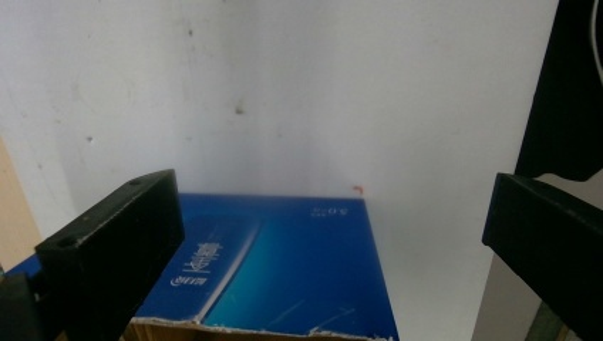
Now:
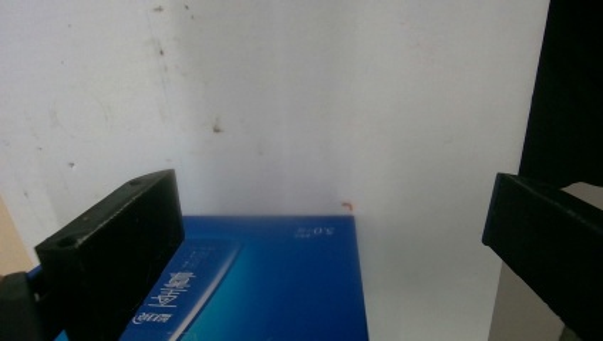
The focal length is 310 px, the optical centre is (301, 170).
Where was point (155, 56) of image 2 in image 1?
[184, 35]
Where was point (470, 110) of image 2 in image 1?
[477, 105]
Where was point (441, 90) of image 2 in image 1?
[453, 85]
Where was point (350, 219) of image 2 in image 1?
[361, 202]
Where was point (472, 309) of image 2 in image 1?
[465, 289]
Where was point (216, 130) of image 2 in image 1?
[239, 111]
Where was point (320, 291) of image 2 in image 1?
[342, 263]
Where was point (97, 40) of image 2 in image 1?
[126, 16]
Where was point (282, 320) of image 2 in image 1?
[311, 285]
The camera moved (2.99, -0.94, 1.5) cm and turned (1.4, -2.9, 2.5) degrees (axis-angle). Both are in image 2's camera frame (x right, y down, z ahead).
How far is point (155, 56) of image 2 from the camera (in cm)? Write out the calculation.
In image 1: (184, 35)
Lens distortion: small
With the camera's turn undone = (184, 35) rotated by (-1.4, 2.9, -2.5) degrees = (197, 51)
Shift in x = 197 − 155 = 42 px
Pixels from centre = 197 − 301 = -104 px
Depth = (focal length × move right − pixels from centre × move ahead) ÷ shift = (310 × 2.99 − (-104) × 1.5) ÷ 42 = (926.9 − (-156)) ÷ 42 = 1082.9 ÷ 42 = 25.8 cm
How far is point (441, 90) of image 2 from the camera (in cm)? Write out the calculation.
In image 1: (453, 85)
Lens distortion: small
With the camera's turn undone = (453, 85) rotated by (-1.4, 2.9, -2.5) degrees = (468, 84)
Shift in x = 468 − 441 = 27 px
Pixels from centre = 468 − 301 = 167 px
Depth = (focal length × move right − pixels from centre × move ahead) ÷ shift = (310 × 2.99 − 167 × 1.5) ÷ 27 = (926.9 − 250.5) ÷ 27 = 676.4 ÷ 27 = 25.1 cm
